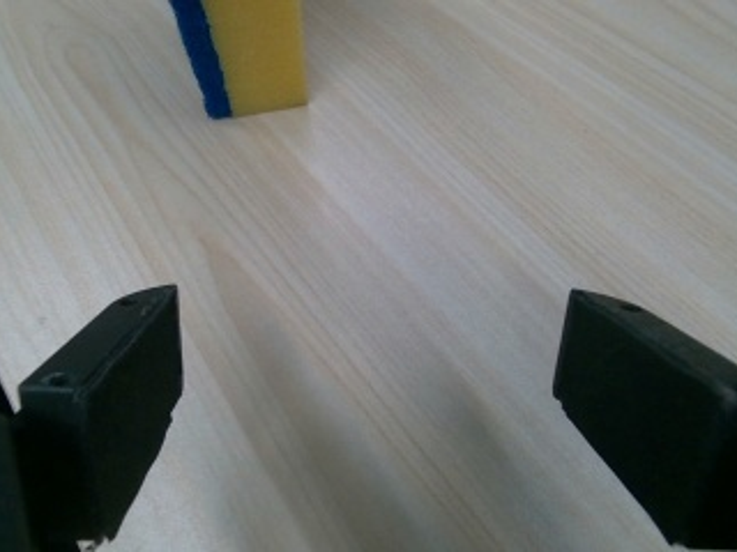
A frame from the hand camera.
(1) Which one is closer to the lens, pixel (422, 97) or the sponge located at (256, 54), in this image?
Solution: The sponge located at (256, 54)
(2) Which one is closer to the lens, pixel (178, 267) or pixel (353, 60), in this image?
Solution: Pixel (178, 267)
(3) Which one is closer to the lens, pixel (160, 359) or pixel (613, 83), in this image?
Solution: Pixel (160, 359)
